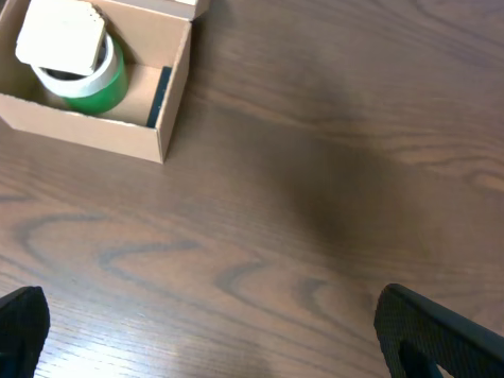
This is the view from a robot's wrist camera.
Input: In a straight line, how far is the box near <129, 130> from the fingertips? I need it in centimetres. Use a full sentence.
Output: From the end effector fingertips to the box near <129, 130> it is 27.2 centimeters.
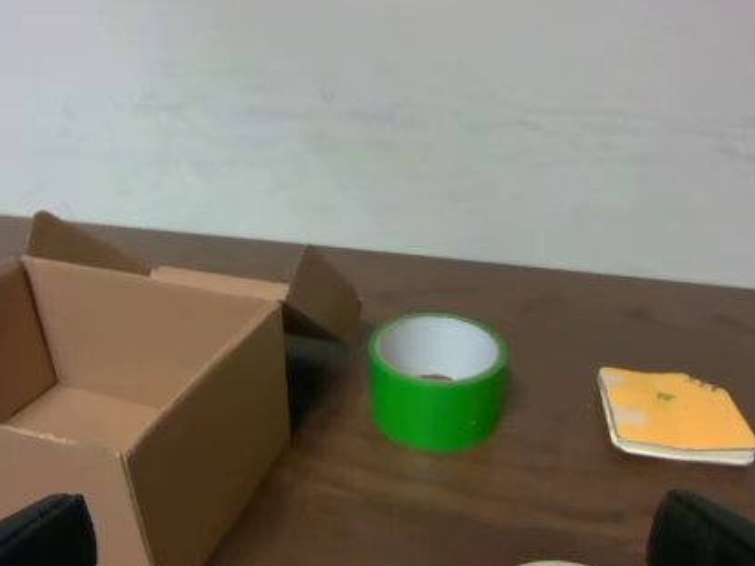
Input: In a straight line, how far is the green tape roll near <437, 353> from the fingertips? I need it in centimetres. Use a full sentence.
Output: From the end effector fingertips to the green tape roll near <437, 353> it is 32.9 centimeters.
